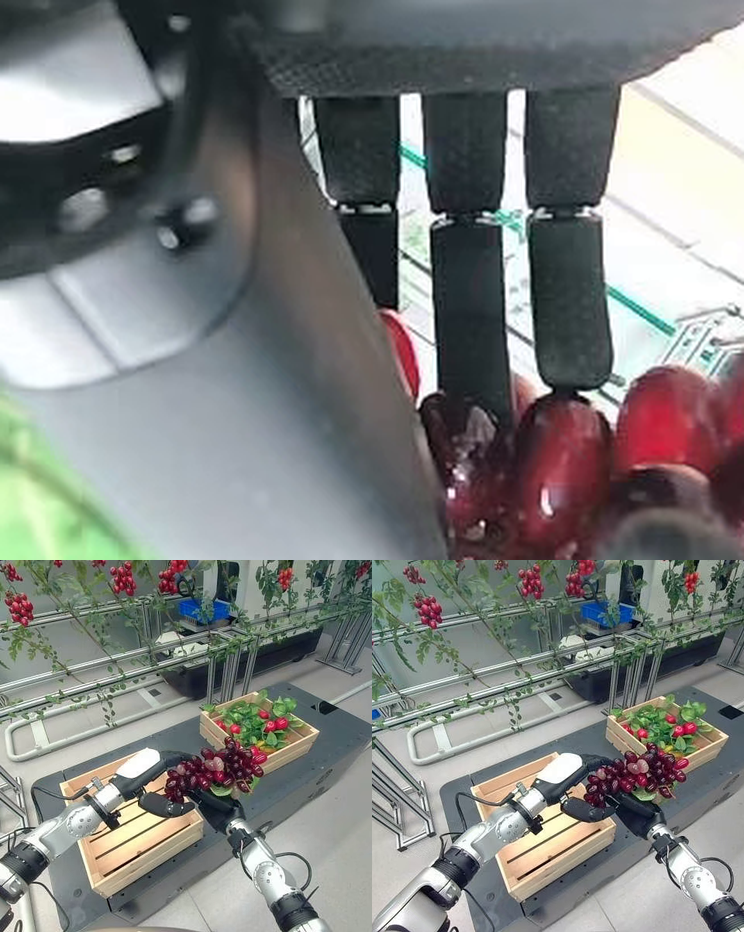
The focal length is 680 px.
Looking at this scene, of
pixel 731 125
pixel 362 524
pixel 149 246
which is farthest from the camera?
pixel 731 125

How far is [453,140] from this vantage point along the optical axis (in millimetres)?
137

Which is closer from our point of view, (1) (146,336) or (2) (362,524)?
(1) (146,336)

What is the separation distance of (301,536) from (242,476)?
0.58 inches

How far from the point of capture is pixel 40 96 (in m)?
0.053

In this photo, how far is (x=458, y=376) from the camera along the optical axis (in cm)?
14.1

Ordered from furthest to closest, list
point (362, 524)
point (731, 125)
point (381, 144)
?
point (731, 125) > point (381, 144) > point (362, 524)

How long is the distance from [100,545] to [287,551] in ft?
0.112

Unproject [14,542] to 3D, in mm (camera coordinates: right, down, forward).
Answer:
(-51, 37, 96)

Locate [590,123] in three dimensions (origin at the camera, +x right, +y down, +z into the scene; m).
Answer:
(0.040, -0.029, 0.127)

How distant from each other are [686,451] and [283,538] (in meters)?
0.082

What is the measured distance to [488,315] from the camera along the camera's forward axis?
144 mm

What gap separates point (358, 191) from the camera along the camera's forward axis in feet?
0.471

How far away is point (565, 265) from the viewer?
0.138m

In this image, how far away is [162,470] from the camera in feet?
0.217

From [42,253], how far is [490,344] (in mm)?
104

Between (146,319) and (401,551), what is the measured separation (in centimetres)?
5.4

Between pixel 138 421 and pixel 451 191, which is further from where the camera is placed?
pixel 451 191

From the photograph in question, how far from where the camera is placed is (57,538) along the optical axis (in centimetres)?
9.6

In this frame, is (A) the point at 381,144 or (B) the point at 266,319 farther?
(A) the point at 381,144

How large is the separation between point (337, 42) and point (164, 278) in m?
0.026

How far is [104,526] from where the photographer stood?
0.097 m

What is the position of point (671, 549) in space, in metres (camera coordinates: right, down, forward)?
(0.037, 0.033, 0.083)
